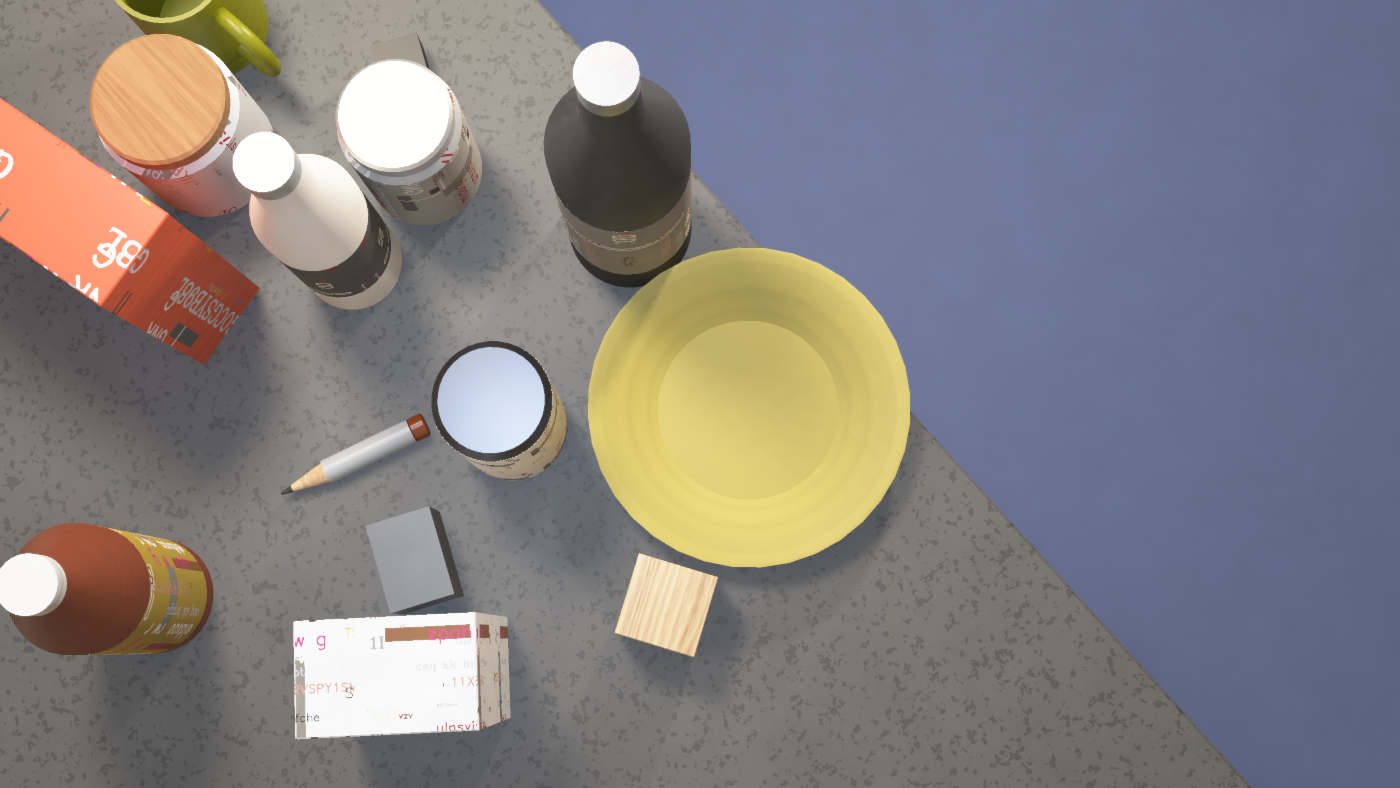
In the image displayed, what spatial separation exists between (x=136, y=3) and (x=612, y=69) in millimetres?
408

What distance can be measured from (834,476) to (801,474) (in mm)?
20

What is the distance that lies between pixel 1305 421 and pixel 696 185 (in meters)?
0.989

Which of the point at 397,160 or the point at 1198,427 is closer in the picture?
the point at 397,160

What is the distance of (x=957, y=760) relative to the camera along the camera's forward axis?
1.060 meters

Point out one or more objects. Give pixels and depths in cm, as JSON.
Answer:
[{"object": "jar", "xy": [176, 121], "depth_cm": 99.4}, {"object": "bottle", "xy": [105, 591], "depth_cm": 90.7}]

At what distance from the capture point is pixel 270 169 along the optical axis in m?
0.872

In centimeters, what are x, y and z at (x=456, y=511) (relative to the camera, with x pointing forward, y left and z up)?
(108.0, 14.7, -7.1)

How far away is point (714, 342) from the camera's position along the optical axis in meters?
1.091

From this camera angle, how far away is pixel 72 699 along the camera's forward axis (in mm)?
1064

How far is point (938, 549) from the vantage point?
1077 millimetres

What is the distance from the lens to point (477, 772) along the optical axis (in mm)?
1059

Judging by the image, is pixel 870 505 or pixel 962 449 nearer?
pixel 870 505

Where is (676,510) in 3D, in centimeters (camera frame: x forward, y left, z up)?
(106.7, 1.4, -7.0)

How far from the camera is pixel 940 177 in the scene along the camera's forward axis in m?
1.889

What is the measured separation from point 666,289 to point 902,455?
17.3 cm

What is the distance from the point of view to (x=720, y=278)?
1.084 m

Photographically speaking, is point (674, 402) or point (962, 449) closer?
point (674, 402)
